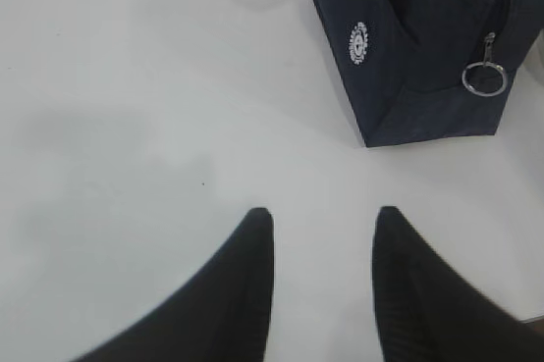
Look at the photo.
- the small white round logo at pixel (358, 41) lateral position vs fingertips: Right 3.2 cm.
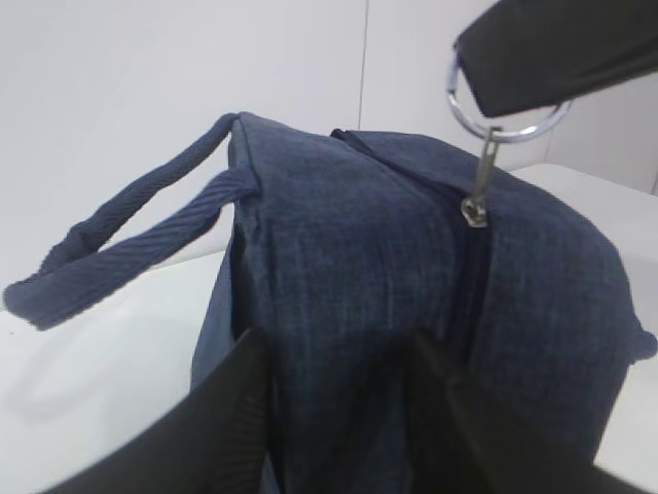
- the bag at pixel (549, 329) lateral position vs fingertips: Right 4.7 cm.
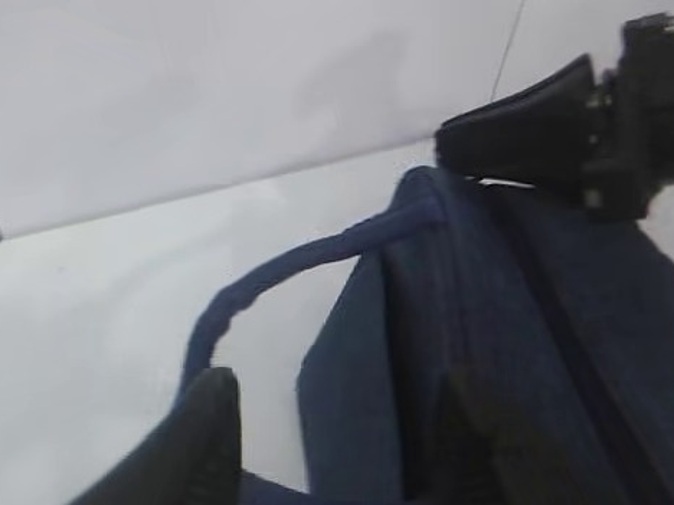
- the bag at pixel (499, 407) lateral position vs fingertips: Right 2.3 cm.
